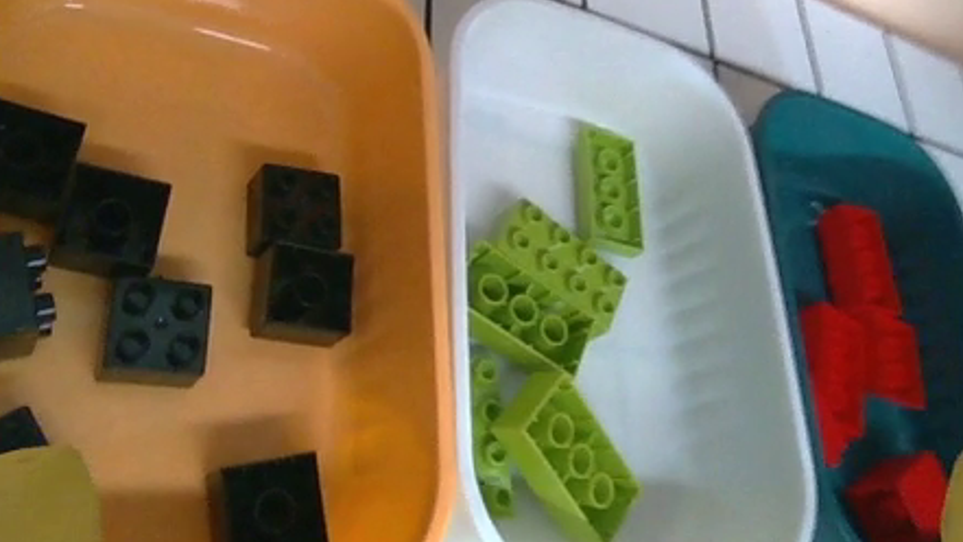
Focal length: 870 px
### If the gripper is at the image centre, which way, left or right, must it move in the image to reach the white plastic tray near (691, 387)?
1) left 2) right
2

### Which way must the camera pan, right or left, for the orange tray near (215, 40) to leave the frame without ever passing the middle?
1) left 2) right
2

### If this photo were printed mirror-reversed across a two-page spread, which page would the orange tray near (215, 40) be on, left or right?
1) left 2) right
2

